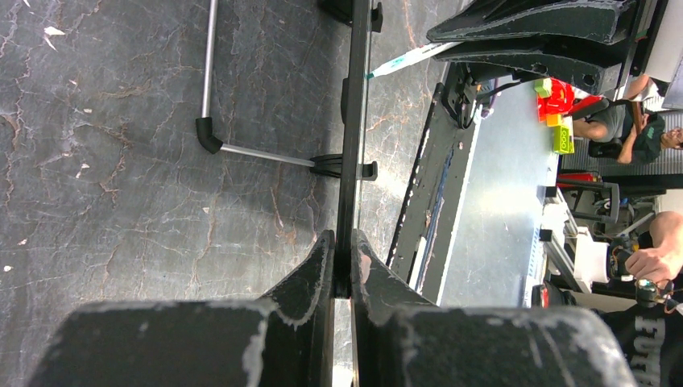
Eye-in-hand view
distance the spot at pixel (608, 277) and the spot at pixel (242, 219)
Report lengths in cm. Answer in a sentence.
The segment joining the spot at pixel (608, 277) and the spot at pixel (242, 219) has a length of 107.0 cm.
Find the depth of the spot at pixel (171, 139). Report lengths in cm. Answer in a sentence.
The distance from the camera to the spot at pixel (171, 139) is 22.8 cm.
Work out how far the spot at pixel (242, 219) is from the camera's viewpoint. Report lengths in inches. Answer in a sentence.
Looking through the camera, the spot at pixel (242, 219) is about 10.4 in away.
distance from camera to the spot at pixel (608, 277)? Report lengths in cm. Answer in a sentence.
In camera coordinates, the spot at pixel (608, 277) has a depth of 94.6 cm.
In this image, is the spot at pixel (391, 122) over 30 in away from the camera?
No.
